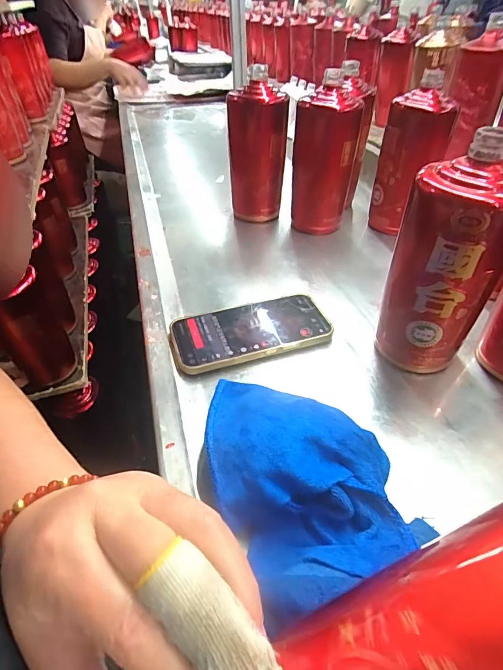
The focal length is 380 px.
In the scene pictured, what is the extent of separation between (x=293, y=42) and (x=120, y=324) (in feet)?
2.987

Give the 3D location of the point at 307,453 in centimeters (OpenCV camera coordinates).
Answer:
(3.6, 7.6, 24.8)

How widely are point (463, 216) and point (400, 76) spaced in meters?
0.790

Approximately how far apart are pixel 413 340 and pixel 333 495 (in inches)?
6.36

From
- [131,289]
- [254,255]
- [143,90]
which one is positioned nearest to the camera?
[254,255]

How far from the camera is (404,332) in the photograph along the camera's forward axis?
334 mm

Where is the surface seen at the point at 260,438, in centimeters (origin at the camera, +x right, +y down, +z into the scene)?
(0.6, 6.9, 25.7)

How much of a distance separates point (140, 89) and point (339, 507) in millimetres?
1453

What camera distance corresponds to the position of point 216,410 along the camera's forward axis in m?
0.300

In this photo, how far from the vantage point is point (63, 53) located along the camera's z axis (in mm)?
1198

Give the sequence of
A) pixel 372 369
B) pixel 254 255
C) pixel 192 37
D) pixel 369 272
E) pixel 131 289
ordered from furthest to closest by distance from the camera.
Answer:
pixel 192 37, pixel 131 289, pixel 254 255, pixel 369 272, pixel 372 369

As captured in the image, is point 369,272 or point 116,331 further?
point 116,331

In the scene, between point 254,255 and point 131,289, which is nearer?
point 254,255

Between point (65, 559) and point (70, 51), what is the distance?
1.530 meters

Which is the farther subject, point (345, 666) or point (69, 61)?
point (69, 61)

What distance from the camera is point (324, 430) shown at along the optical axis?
25.7 centimetres

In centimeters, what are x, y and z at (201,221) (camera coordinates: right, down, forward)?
(-20.2, -45.5, 154.2)

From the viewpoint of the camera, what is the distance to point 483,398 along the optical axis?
0.339 meters

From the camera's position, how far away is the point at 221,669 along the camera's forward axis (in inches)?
4.78

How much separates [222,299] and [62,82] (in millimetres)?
1248

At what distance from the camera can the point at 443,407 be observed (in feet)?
1.091

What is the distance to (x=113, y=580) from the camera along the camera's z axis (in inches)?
5.29

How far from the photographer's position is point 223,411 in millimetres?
297
